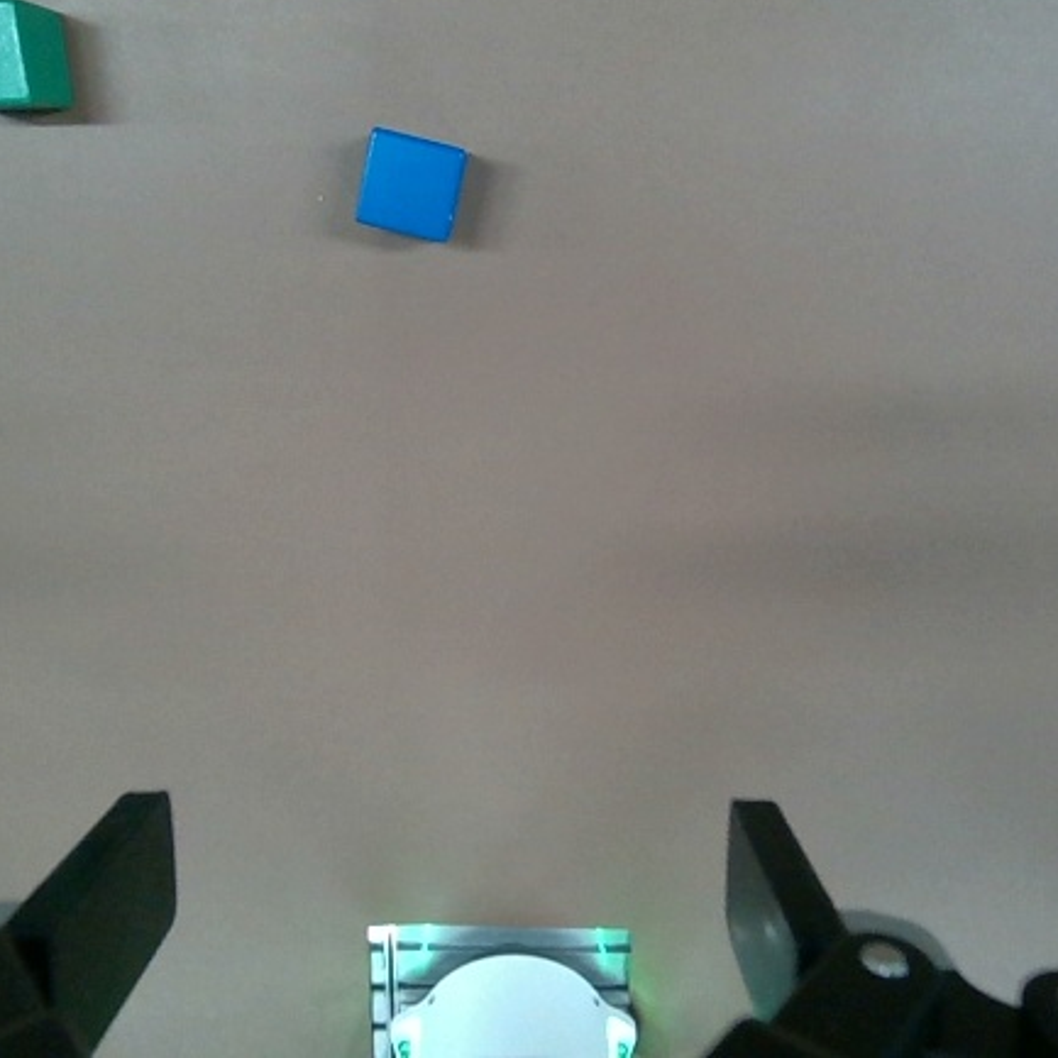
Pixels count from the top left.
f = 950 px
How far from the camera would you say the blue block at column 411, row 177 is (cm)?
49.2

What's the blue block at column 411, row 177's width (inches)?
2.0

